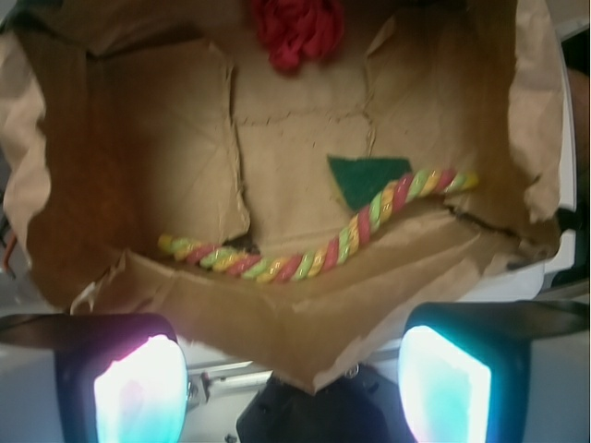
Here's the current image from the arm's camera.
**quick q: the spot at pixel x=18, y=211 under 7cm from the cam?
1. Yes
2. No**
2. No

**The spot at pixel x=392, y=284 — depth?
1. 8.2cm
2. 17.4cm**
2. 17.4cm

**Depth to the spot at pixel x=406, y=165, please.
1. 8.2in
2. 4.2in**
1. 8.2in

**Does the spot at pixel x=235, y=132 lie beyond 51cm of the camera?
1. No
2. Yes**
1. No

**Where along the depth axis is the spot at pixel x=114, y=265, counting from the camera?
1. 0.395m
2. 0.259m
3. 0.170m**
3. 0.170m

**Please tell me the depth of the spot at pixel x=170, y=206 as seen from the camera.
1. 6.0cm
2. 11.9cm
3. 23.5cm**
3. 23.5cm

